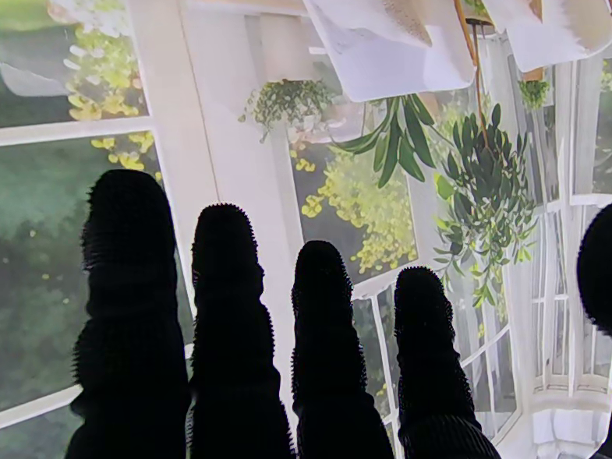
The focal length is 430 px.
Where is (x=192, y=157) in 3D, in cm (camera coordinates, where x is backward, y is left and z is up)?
(-40.0, 10.5, 6.8)

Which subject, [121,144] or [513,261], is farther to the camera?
[513,261]

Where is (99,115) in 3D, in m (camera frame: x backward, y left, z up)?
(-0.351, 0.169, 0.093)

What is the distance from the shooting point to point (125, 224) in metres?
0.09

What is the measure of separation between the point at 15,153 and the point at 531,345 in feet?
2.83

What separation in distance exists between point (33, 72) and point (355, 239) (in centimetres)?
35.4

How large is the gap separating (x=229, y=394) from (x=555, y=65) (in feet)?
3.46

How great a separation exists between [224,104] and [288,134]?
77mm

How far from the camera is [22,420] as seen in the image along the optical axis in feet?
1.12

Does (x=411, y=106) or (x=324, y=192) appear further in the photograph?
(x=411, y=106)

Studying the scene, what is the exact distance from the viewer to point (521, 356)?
30.33 inches

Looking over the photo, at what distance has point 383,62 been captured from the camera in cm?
54.6

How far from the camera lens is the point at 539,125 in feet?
2.81

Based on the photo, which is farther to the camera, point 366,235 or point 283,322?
point 366,235

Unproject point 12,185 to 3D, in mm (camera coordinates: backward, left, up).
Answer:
(-323, 221, 33)

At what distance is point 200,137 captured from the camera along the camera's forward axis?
0.41 metres

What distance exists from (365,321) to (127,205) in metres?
0.46

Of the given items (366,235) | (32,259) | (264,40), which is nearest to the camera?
(32,259)

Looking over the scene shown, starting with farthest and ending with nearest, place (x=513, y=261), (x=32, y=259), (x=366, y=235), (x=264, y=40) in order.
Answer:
1. (x=513, y=261)
2. (x=366, y=235)
3. (x=264, y=40)
4. (x=32, y=259)

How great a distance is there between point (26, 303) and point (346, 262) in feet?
1.05

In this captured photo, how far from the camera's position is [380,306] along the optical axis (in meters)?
0.54

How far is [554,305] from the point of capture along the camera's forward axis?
2.912 feet

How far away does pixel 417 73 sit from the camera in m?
0.59
